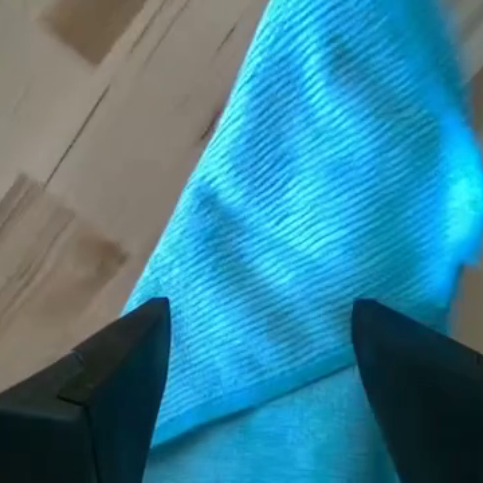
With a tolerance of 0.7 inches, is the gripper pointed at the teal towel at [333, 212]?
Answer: No.
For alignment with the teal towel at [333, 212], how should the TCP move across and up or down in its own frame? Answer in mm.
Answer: In the gripper's frame, pointing the fingers straight at the teal towel at [333, 212] calls for a shift of 17 millimetres to the right and 25 millimetres up.
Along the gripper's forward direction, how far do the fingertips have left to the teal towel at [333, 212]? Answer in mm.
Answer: The forward offset of the teal towel at [333, 212] from the gripper's fingertips along the tool axis is 13 millimetres.
